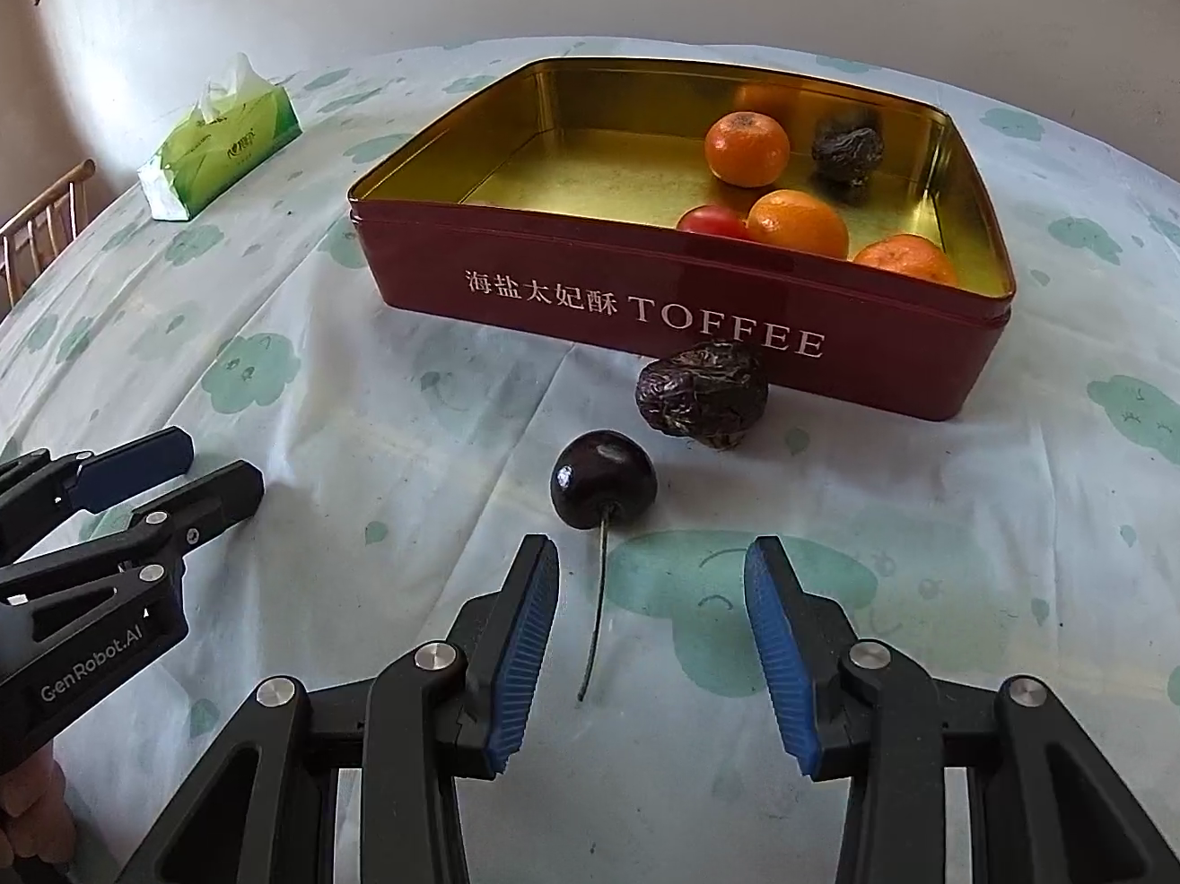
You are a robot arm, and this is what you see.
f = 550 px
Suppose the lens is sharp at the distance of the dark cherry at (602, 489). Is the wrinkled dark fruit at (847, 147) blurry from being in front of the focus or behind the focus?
behind the focus
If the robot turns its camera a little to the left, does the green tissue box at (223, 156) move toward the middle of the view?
yes
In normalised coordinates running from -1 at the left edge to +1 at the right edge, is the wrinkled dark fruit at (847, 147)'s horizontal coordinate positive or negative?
positive
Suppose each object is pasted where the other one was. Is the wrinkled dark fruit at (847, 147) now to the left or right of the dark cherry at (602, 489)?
left
